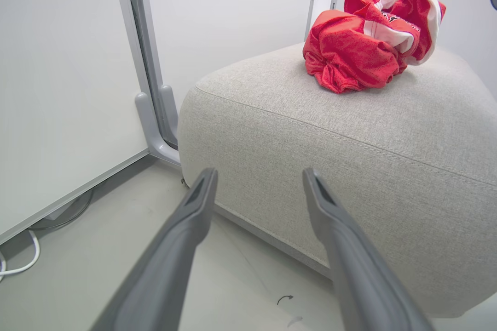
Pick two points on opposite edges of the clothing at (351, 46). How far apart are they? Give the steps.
Real size: about 19.6 cm
Opposite edges: (303, 46), (435, 46)
Size in pixels = 435 - 303 = 132 px
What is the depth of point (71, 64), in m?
0.428
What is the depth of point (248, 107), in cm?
33.8
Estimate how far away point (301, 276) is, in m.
0.465
